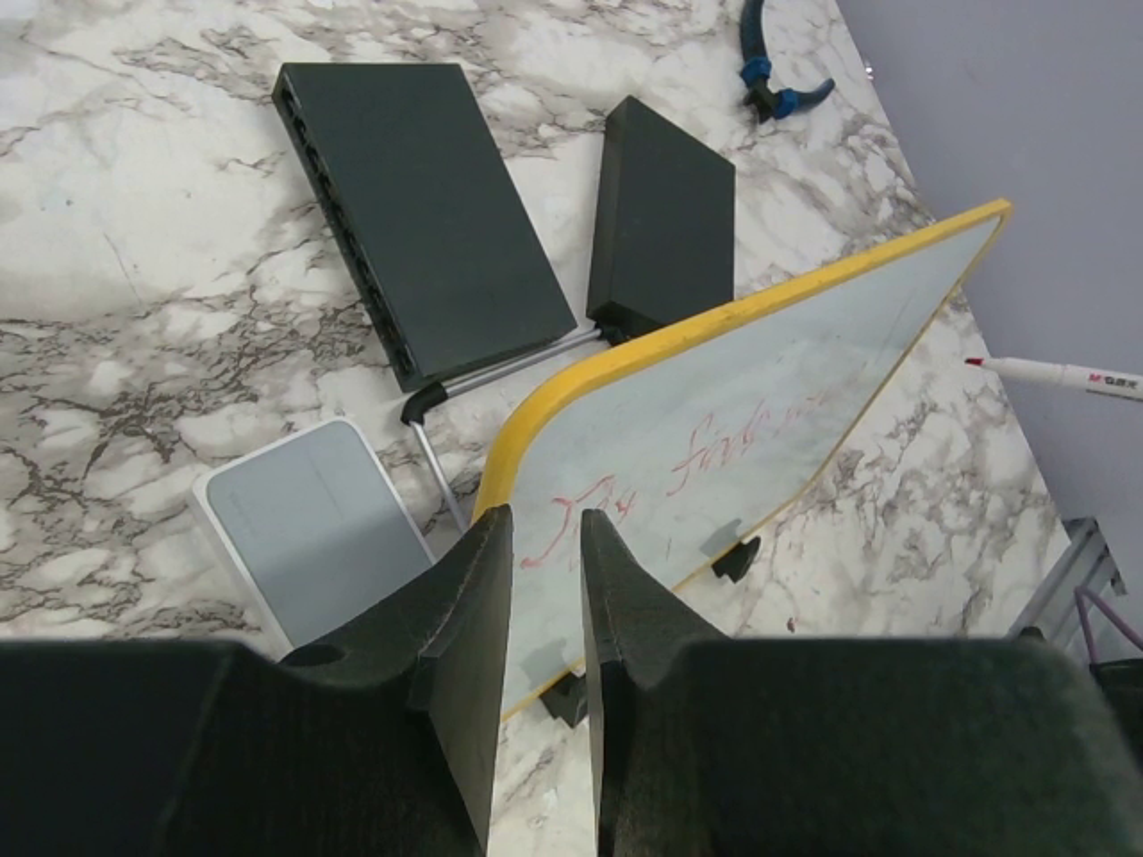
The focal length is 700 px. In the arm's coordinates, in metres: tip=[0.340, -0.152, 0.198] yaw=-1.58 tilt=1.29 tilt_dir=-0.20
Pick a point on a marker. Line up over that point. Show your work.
Marker: pixel (1068, 375)
Where the gripper would land: (319, 611)
Error right in the picture ~ 0.222 m
Error up in the picture ~ 0.083 m
Picture right, in the arm's axes = (cos(yaw), sin(yaw)) = (cos(-1.58), sin(-1.58)) = (-0.009, -1.000)
Picture up, in the arm's axes = (-sin(yaw), cos(yaw)) = (1.000, -0.009)
Move = error right * picture right + error up * picture up = 0.222 * (-0.009, -1.000) + 0.083 * (1.000, -0.009) = (0.081, -0.223) m
Target = tip + move = (0.340, -0.152) + (0.081, -0.223) = (0.421, -0.375) m
Distance to move = sqrt(0.081**2 + (-0.223)**2) = 0.237 m
Lined up before moving (within 0.02 m)? 0.237 >= 0.02, so no
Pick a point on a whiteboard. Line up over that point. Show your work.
Whiteboard: pixel (804, 357)
Where the gripper would land: (319, 611)
Error right in the picture ~ 0.113 m
Error up in the picture ~ 0.078 m
Picture right, in the arm's axes = (cos(yaw), sin(yaw)) = (cos(-1.58), sin(-1.58)) = (-0.009, -1.000)
Picture up, in the arm's axes = (-sin(yaw), cos(yaw)) = (1.000, -0.009)
Move = error right * picture right + error up * picture up = 0.113 * (-0.009, -1.000) + 0.078 * (1.000, -0.009) = (0.077, -0.114) m
Target = tip + move = (0.340, -0.152) + (0.077, -0.114) = (0.417, -0.266) m
Distance to move = sqrt(0.077**2 + (-0.114)**2) = 0.138 m
Lined up before moving (within 0.02 m)? 0.138 >= 0.02, so no
